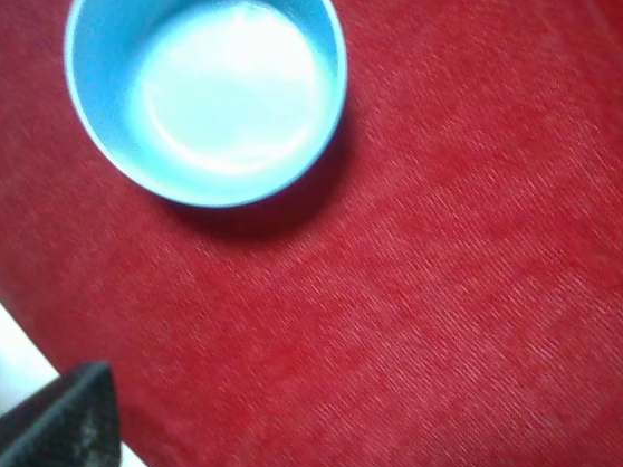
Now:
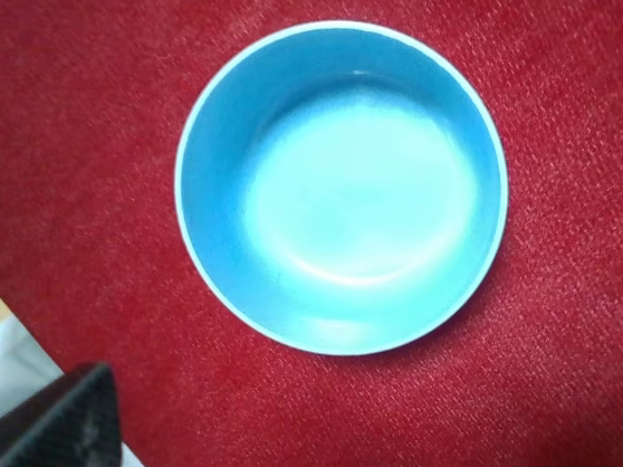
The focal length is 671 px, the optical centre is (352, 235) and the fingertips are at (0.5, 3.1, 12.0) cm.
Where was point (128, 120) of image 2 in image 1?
[29, 23]
